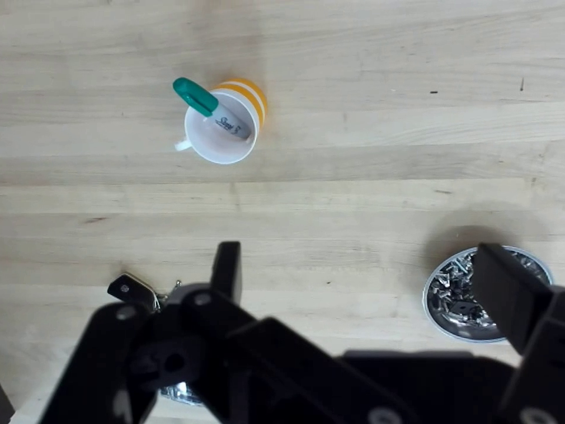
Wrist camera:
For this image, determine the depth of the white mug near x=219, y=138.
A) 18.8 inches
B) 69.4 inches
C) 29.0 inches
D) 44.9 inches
A)
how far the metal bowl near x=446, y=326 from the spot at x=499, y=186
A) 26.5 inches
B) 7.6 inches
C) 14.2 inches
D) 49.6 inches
B)
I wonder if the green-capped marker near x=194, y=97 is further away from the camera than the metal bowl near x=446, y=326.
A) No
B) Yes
A)
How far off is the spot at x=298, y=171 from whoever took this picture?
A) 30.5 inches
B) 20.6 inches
B)
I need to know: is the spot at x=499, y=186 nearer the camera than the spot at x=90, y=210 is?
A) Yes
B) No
A)
